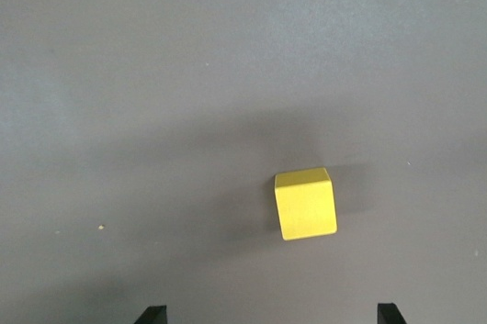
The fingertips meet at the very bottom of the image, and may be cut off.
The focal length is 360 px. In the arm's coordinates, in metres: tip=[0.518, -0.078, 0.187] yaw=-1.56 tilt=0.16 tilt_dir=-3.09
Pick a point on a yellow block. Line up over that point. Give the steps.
Yellow block: pixel (305, 198)
Where the gripper would land: (280, 204)
Error right in the image: about 0.021 m
Error up in the image: about 0.005 m
Image right, in the arm's axes = (cos(yaw), sin(yaw)) = (cos(-1.56), sin(-1.56)) = (0.011, -1.000)
Image up, in the arm's axes = (-sin(yaw), cos(yaw)) = (1.000, 0.011)
Move = error right * image right + error up * image up = 0.021 * (0.011, -1.000) + 0.005 * (1.000, 0.011) = (0.005, -0.021) m
Goal = tip + move = (0.518, -0.078) + (0.005, -0.021) = (0.523, -0.099) m
Length of the move = sqrt(0.005^2 + (-0.021)^2) = 0.022 m
Already lined up (within 0.02 m)? 0.022 >= 0.02, so no
